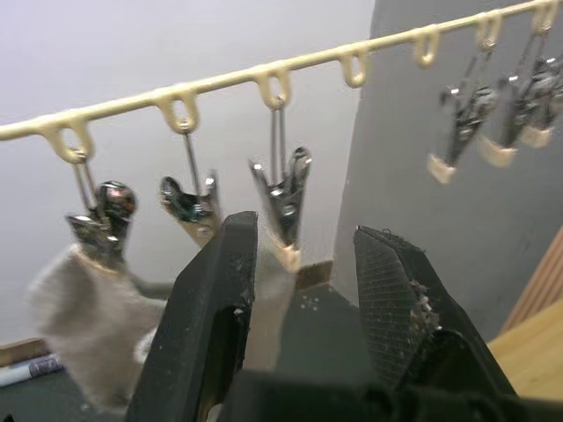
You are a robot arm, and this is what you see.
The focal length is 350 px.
Find the distance between the point at (x=370, y=350) and the camera. (in mm) -> About 82 millimeters
does the point at (x=377, y=270) sit closer to the lens than the point at (x=458, y=369) does
Yes or no? -> No
Does the point at (x=142, y=102) lie farther from the camera than the point at (x=414, y=269)? Yes or no? -> Yes
From the camera, how far is the point at (x=391, y=349)? (in mm) -> About 73 millimeters
What is the distance between the camera and the point at (x=389, y=238)? (in mm) -> About 90 millimeters
What's the straight distance from the point at (x=142, y=102) over to the point at (x=389, y=238)? (in mm) -> About 108 millimeters
How far apart, point to point, are the point at (x=377, y=270) and the point at (x=414, y=269)? (in mm) -> About 13 millimeters
